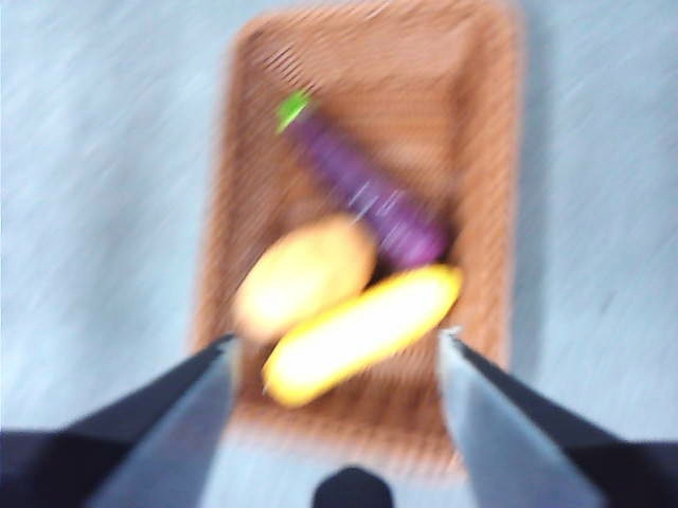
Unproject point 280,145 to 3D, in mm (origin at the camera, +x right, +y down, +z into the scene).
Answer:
(-51, -81, 359)

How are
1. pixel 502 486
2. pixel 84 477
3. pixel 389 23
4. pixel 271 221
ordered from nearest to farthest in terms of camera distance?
pixel 84 477 → pixel 502 486 → pixel 389 23 → pixel 271 221

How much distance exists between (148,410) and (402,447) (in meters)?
0.20

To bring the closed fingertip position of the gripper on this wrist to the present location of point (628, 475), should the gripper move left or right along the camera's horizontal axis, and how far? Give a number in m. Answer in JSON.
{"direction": "right", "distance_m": 0.035}

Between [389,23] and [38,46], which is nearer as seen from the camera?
[389,23]

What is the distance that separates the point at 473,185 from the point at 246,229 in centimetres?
15.7

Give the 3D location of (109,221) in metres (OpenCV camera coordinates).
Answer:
(-0.212, -0.027, 0.428)

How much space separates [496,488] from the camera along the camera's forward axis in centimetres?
9.6

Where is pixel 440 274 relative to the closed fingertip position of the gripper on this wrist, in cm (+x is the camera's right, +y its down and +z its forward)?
(5.7, -1.2, 15.6)

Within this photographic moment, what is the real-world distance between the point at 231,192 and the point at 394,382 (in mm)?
172

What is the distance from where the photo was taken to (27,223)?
1.503 ft

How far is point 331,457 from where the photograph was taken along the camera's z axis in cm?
33.6

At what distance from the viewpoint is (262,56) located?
0.34m

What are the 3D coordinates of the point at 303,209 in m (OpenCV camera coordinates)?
(-0.034, -0.033, 0.364)

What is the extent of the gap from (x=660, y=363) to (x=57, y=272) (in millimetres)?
477

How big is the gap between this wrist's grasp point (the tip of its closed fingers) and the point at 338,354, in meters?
0.16

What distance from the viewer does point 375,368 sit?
0.33 meters

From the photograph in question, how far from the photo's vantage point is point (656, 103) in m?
0.31

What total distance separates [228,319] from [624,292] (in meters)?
0.25

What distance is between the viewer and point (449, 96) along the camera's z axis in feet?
1.13

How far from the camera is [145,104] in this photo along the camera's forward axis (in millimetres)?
436

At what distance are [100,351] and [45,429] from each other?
86 mm

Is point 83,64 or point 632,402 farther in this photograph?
point 83,64

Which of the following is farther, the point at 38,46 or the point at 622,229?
the point at 38,46

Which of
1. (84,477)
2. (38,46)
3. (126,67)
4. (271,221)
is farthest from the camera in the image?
(38,46)

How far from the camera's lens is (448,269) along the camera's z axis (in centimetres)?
30.8

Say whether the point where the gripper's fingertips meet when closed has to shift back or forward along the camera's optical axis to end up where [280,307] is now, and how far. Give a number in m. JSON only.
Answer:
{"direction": "forward", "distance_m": 0.157}
